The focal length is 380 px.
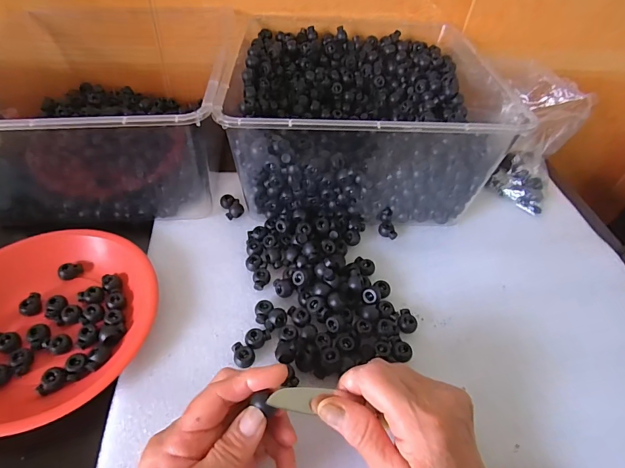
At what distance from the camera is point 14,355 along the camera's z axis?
31.0 cm

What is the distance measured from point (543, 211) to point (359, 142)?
24.5cm

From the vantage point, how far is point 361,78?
51.9 cm

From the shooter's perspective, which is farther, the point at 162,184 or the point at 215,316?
the point at 162,184

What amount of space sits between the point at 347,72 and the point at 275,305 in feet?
1.107

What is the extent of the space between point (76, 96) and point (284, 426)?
0.536 m

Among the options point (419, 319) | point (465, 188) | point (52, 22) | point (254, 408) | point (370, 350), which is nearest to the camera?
point (254, 408)

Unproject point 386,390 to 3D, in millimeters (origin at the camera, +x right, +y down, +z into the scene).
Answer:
(47, 100, 244)

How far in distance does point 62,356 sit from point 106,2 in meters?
0.461

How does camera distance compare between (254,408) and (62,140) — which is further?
(62,140)

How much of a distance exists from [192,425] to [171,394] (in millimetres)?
85

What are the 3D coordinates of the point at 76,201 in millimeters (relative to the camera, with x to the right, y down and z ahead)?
(-264, -37, 408)

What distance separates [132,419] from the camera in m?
0.287

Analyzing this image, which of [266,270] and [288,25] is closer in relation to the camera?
[266,270]

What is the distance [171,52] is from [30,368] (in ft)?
1.477

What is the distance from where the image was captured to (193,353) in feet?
1.080

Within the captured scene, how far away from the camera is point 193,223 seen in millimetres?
431

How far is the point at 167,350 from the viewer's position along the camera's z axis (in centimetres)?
32.8

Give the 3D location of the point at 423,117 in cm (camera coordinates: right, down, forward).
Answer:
(13.6, -14.3, 46.7)

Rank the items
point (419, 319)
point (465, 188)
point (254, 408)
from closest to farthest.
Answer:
point (254, 408), point (419, 319), point (465, 188)

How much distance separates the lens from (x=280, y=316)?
345mm

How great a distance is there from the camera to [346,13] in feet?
1.725

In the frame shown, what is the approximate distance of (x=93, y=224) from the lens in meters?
0.423
